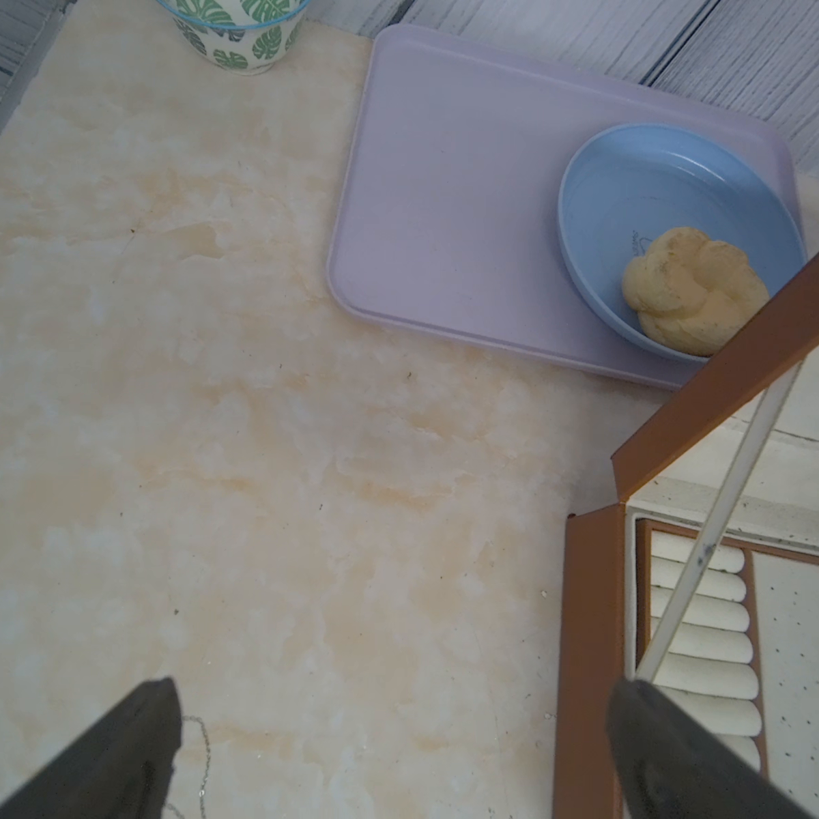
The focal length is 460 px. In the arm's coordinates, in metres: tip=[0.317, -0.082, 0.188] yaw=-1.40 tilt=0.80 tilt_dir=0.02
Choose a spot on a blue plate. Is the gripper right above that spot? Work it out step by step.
Blue plate: pixel (648, 177)
Spot straight below the gripper: (330, 631)
Offset right in the picture ~ 0.247 m
Offset up in the picture ~ 0.323 m
Picture right, in the arm's axes = (cos(yaw), sin(yaw)) = (cos(-1.40), sin(-1.40)) = (0.170, -0.985)
Picture up, in the arm's axes = (-sin(yaw), cos(yaw)) = (0.985, 0.170)
Move = offset right * picture right + offset up * picture up = 0.247 * (0.170, -0.985) + 0.323 * (0.985, 0.170) = (0.360, -0.188) m
Target = tip + move = (0.317, -0.082) + (0.360, -0.188) = (0.677, -0.270) m
Length of the move = sqrt(0.360**2 + (-0.188)**2) = 0.406 m
Lined up (within 0.02 m)? 0.406 >= 0.02, so no
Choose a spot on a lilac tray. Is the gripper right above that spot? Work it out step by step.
Lilac tray: pixel (475, 123)
Spot straight below the gripper: (330, 631)
Offset right in the picture ~ 0.105 m
Offset up in the picture ~ 0.361 m
Picture right, in the arm's axes = (cos(yaw), sin(yaw)) = (cos(-1.40), sin(-1.40)) = (0.170, -0.985)
Picture up, in the arm's axes = (-sin(yaw), cos(yaw)) = (0.985, 0.170)
Move = offset right * picture right + offset up * picture up = 0.105 * (0.170, -0.985) + 0.361 * (0.985, 0.170) = (0.373, -0.042) m
Target = tip + move = (0.317, -0.082) + (0.373, -0.042) = (0.690, -0.124) m
Length of the move = sqrt(0.373**2 + (-0.042)**2) = 0.375 m
Lined up (within 0.02 m)? 0.375 >= 0.02, so no
